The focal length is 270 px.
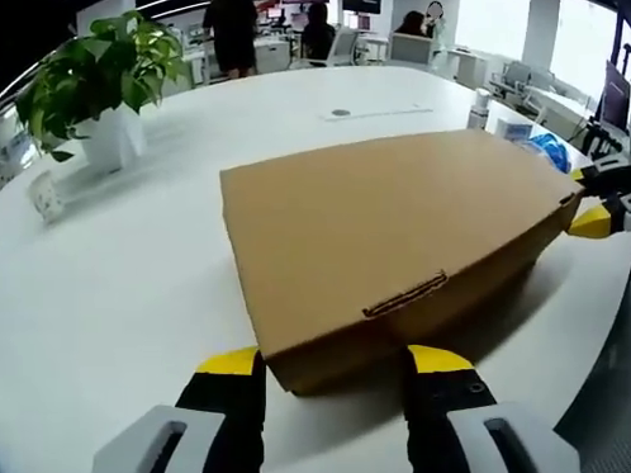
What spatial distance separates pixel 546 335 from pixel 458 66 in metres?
5.30

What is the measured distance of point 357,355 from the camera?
10.9 centimetres

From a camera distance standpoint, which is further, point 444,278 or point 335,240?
point 335,240

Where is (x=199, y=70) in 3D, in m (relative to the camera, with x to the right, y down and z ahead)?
(-1.369, -1.872, 2.435)

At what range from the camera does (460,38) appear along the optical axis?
12.443ft

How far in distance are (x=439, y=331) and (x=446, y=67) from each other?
492.9cm

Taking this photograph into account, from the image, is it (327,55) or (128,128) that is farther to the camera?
(327,55)

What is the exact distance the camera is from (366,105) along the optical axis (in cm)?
56.8

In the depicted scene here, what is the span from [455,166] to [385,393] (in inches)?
6.81

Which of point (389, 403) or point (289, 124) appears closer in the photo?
point (389, 403)

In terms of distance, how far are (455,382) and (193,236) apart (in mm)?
282

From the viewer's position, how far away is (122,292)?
0.23m

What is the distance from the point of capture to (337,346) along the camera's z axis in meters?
0.10

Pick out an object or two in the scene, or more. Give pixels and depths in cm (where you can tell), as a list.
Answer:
- closed brown cardboard shoe box [397, 240]: 12.2 cm
- white table [86, 310]
- potted green plant [99, 88]

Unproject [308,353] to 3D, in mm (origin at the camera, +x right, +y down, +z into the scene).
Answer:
(-3, 43, 93)

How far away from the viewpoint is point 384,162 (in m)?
0.18

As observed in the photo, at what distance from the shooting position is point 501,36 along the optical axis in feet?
9.91

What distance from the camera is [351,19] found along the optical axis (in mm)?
2940
